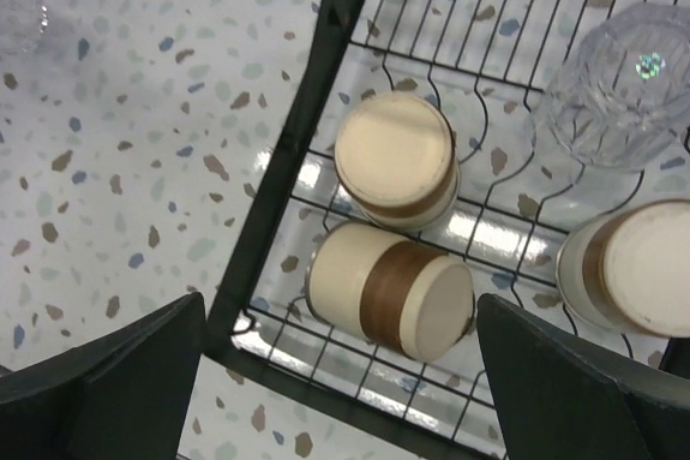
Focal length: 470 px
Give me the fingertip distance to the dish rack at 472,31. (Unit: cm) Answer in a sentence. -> The distance from the fingertips to the dish rack at 472,31 is 30.2 centimetres.
